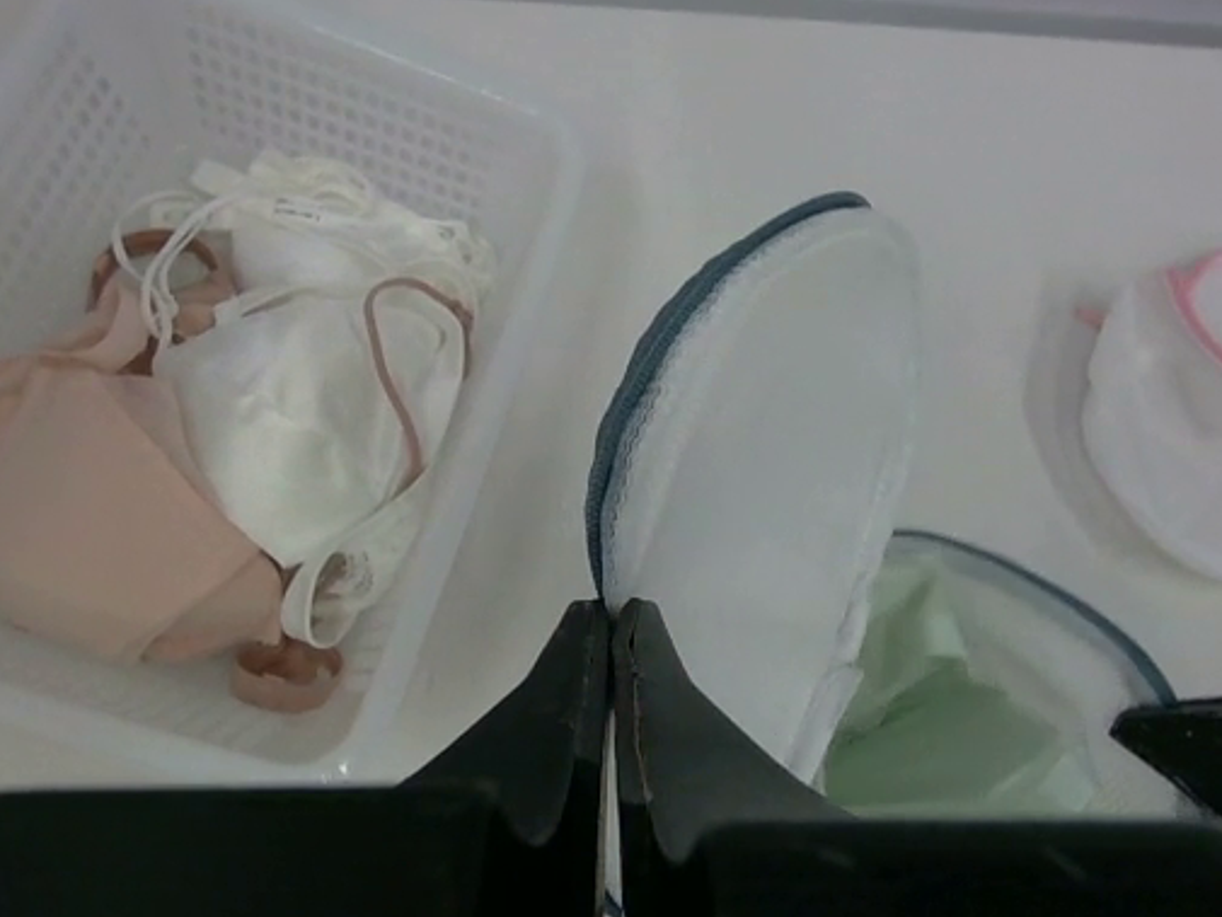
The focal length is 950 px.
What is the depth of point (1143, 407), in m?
0.56
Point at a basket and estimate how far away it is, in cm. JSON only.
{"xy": [156, 61], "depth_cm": 47.7}
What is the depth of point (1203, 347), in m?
0.54
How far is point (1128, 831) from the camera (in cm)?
3.3
